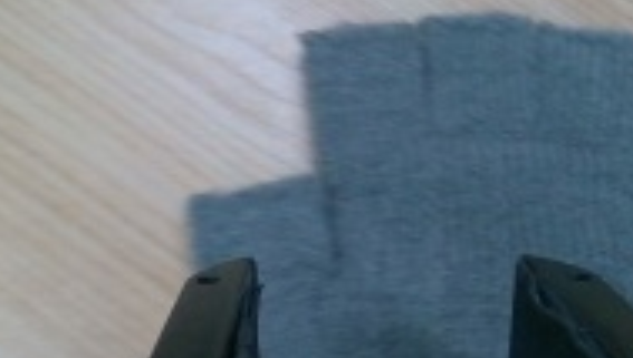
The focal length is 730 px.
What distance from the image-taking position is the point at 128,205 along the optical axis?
0.159 metres

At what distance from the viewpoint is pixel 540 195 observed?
0.154m

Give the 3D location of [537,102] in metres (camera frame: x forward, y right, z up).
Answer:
(0.161, 0.048, 0.016)

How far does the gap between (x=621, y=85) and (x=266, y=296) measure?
3.54 inches

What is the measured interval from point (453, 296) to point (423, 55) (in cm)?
5.6

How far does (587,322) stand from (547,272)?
1.6 cm

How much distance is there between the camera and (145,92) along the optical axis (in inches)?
6.64

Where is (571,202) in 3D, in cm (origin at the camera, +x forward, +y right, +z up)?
(15.3, 5.3, -0.5)

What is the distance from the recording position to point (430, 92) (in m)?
0.164

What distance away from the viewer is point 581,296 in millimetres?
86

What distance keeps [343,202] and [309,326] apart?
0.091ft

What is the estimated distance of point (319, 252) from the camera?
0.498ft

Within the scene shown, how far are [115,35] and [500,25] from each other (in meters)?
0.088

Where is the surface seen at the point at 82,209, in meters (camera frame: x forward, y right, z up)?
(0.159, -0.051, -0.007)

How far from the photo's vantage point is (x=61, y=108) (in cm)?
16.8

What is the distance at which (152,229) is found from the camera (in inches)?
6.16

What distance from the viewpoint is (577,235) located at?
150mm

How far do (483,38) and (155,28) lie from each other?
7.5 centimetres
